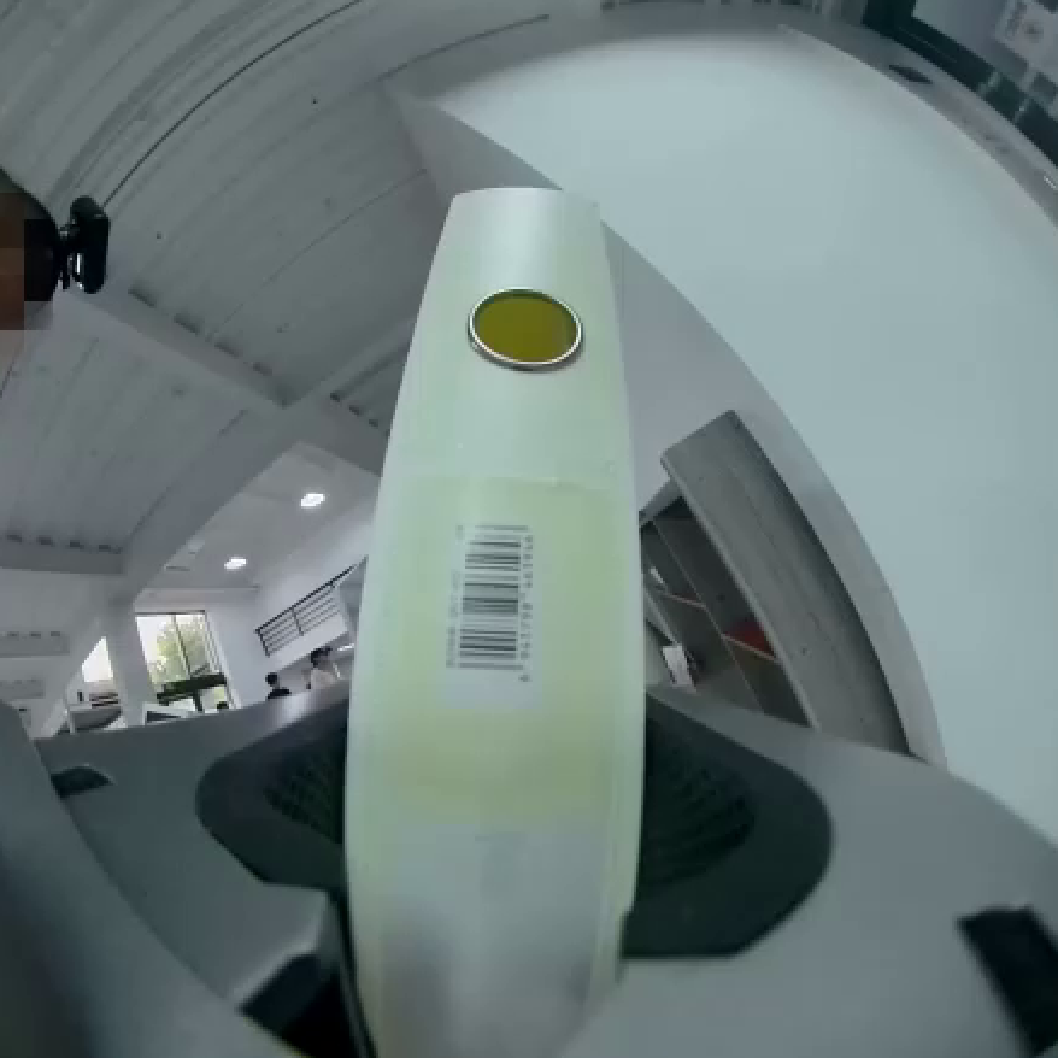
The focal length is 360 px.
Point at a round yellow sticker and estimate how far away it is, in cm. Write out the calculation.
Position in the image: (526, 328)
Endpoints: (468, 330), (582, 330)
Apparent span = 582 - 468 = 114 px
Real span ≈ 3.3 cm
Distance = focal length * real span / apparent span = 360 * 3.3 / 114 = 10.4 cm
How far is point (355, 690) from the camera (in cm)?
7.0
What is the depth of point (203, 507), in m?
2.13
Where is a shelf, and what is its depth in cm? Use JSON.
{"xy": [755, 574], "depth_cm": 43.9}
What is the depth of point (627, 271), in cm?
52.2
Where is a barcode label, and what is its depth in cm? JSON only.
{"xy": [492, 596], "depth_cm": 7.6}
